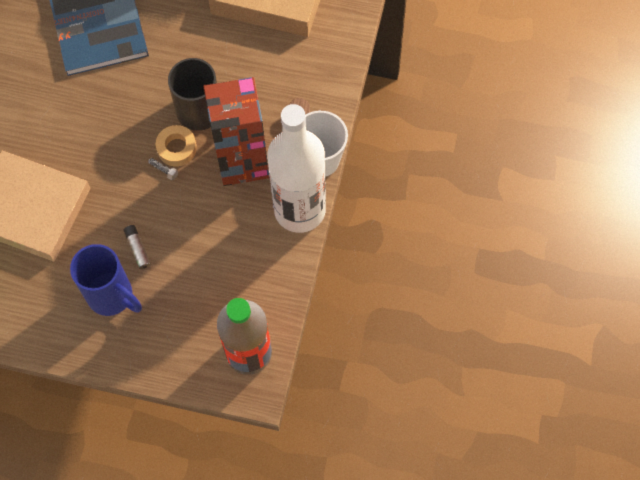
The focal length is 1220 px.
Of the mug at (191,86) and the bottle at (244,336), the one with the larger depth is the mug.
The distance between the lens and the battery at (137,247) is 1.8 metres.
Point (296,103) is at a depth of 1.8 metres.
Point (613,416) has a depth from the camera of 2.3 metres.
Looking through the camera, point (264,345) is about 1.6 metres away.
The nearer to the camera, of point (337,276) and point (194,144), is point (194,144).
